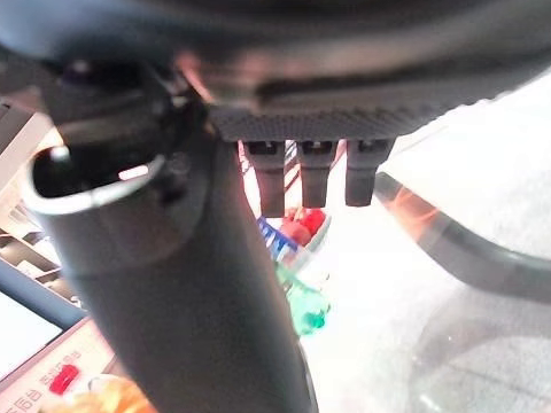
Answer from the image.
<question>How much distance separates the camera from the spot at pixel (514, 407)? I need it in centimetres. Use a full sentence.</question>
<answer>The camera is separated from the spot at pixel (514, 407) by 15.0 centimetres.</answer>
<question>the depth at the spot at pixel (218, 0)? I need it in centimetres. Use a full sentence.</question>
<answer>The distance from the camera to the spot at pixel (218, 0) is 4.3 centimetres.</answer>
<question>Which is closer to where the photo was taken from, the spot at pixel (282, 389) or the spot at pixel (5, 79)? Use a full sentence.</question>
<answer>Checking the spot at pixel (282, 389) against the spot at pixel (5, 79), the one with less depth is the spot at pixel (5, 79).</answer>
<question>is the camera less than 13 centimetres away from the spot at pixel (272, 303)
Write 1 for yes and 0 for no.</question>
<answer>1</answer>
